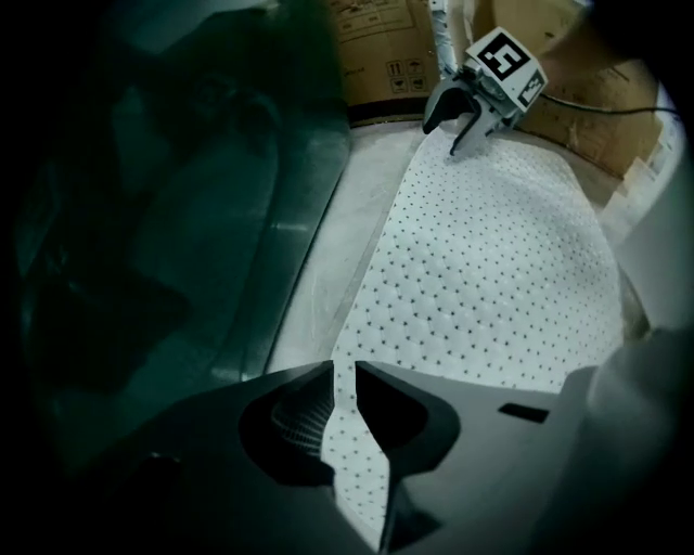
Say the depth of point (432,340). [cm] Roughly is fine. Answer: approximately 15 cm
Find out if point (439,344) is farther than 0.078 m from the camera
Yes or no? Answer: yes
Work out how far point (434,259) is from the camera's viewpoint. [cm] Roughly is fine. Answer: approximately 18 cm
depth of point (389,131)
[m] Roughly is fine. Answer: approximately 0.36 m
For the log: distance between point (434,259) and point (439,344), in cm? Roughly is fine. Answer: approximately 10 cm
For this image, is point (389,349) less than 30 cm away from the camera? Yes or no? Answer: yes
